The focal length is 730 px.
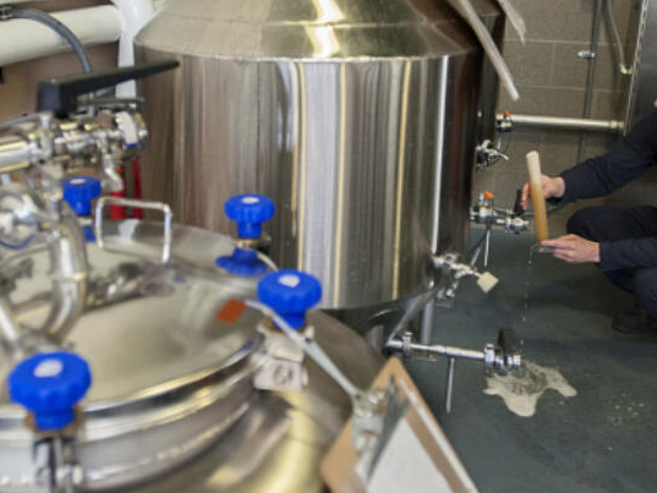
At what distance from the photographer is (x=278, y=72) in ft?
3.42

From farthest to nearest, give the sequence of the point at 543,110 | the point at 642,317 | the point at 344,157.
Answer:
the point at 543,110 > the point at 642,317 > the point at 344,157

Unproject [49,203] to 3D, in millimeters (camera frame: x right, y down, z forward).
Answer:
(-240, -37, 610)

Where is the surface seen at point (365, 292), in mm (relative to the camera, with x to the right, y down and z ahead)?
(56, 72, 1175)

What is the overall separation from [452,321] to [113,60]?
1339mm

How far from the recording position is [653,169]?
2947mm

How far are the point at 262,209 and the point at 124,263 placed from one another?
0.52 feet

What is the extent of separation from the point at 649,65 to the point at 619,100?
0.32 metres

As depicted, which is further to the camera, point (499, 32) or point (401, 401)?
point (499, 32)

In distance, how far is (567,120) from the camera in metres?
2.96

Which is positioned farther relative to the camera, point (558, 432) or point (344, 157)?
point (558, 432)

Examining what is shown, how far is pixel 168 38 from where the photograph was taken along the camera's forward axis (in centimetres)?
115

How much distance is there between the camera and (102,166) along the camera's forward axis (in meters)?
0.68

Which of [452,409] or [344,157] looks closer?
[344,157]

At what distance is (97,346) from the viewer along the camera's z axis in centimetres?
58

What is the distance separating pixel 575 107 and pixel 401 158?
6.85 feet

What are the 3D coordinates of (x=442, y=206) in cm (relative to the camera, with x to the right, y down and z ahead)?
(19, -7, 127)

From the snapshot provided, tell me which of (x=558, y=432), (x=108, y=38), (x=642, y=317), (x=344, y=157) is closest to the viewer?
(x=344, y=157)

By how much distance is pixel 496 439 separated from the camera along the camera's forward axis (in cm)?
183

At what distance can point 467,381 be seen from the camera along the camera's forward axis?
2.08 meters

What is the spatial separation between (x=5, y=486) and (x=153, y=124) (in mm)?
780

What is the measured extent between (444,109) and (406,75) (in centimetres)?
12

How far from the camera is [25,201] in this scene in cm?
60
